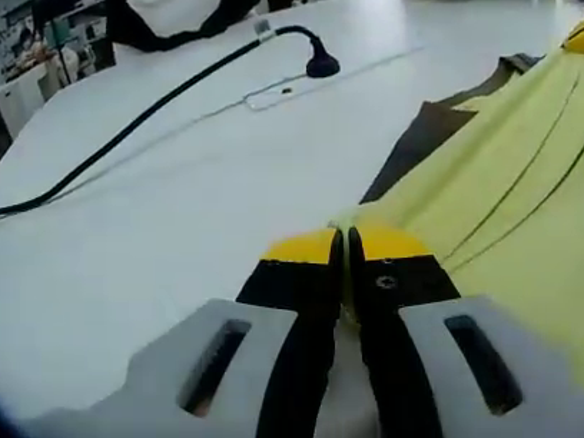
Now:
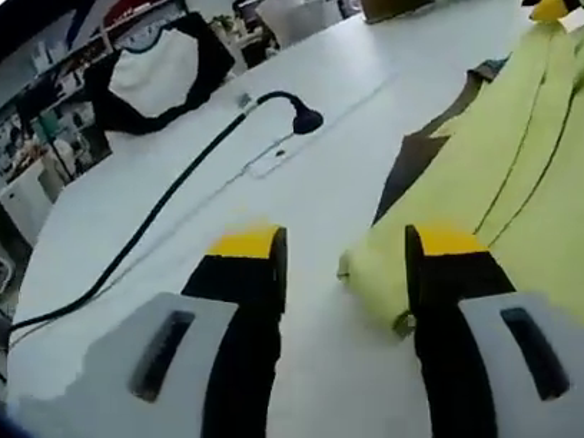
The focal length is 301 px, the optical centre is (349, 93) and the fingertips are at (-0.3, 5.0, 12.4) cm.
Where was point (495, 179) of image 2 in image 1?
[515, 167]
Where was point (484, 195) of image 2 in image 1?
[502, 180]
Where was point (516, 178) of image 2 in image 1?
[536, 171]
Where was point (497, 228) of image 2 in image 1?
[510, 220]
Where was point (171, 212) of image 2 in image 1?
[153, 126]
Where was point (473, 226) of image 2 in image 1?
[484, 211]
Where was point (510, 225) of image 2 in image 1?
[526, 220]
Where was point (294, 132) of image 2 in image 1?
[306, 74]
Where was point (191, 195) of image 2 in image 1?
[179, 113]
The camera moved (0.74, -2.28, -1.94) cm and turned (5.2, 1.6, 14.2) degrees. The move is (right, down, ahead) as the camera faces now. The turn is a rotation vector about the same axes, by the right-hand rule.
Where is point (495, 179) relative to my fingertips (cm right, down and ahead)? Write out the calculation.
In image 1: (515, 167)
Lens distortion: too large to triangulate
Depth ≈ 16.4 cm
Right of the camera ≈ 9.0 cm
Down from the camera ≈ 5.3 cm
Offset = (right, down, depth) − fingertips = (9.0, 5.3, 16.4) − (-0.3, 5.0, 12.4) = (9.3, 0.3, 4.0) cm
Between the fingers? no
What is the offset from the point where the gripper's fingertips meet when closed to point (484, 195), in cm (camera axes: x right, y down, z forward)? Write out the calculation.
In image 1: (502, 180)
Lens distortion: too large to triangulate
Depth ≈ 15.6 cm
Right of the camera ≈ 7.9 cm
Down from the camera ≈ 5.9 cm
Offset = (right, down, depth) − fingertips = (7.9, 5.9, 15.6) − (-0.3, 5.0, 12.4) = (8.2, 0.9, 3.2) cm
Between the fingers? no
